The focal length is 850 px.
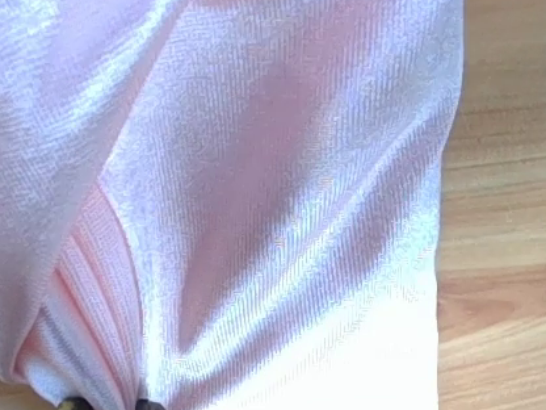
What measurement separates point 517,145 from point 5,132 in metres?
0.101

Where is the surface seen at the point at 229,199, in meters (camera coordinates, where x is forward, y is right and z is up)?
(0.141, -0.008, 0.001)

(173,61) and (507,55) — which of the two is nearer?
(173,61)

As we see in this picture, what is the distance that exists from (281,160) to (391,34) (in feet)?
0.085

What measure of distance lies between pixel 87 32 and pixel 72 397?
0.057m

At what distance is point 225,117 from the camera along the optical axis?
0.137m

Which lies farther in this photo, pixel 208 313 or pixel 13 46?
pixel 208 313

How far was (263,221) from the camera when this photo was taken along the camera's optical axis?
0.145 metres

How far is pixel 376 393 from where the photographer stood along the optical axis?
0.181m

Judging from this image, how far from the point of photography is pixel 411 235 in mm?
165

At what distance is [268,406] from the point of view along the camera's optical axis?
0.537ft

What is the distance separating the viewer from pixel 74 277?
0.128 m

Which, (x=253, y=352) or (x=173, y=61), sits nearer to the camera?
(x=173, y=61)

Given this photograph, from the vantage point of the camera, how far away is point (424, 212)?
0.165 metres

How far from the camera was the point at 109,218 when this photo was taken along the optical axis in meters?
0.131

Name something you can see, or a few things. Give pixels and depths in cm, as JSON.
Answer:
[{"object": "napkin", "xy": [150, 70], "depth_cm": 12.7}]

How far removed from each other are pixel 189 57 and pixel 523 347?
114 mm

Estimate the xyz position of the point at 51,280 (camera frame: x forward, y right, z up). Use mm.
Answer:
(125, -33, -11)
